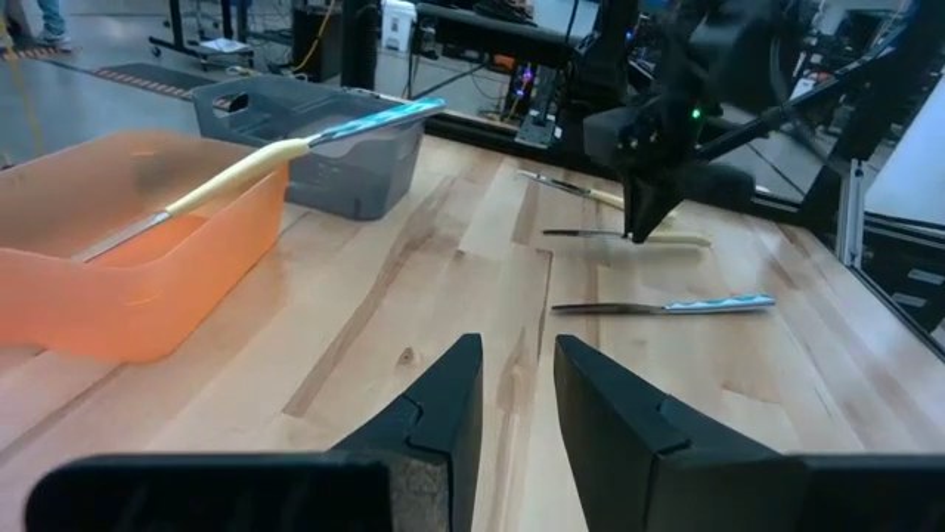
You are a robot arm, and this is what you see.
Moving forward 20 cm along where it's aimed, does the hand stay short of the knife at (756, 302)? Write 1 for yes and 0 for no. 1
How much farther forward along the gripper's axis is the orange bin at (115, 308) than the fingertips? 11.6 cm
In this image, how far are the gripper's fingertips from the grey bin at (349, 179)? 36.1 cm
Checking alignment with the knife at (756, 302): does the arm go left or right? right
Should the jaws be shifted right to match up with the orange bin at (115, 308)? Write 1 for yes and 0 for no. 0
